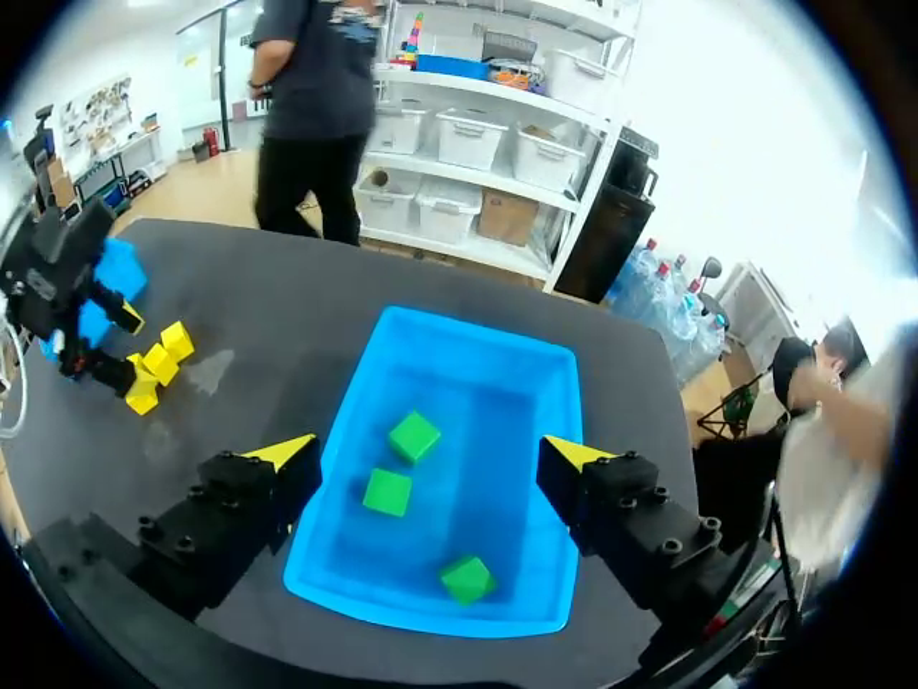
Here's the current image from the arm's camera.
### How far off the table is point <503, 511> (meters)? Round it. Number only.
0.00

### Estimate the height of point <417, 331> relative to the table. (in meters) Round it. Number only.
0.06

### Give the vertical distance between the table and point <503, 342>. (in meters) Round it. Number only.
0.07

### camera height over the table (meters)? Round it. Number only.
0.25

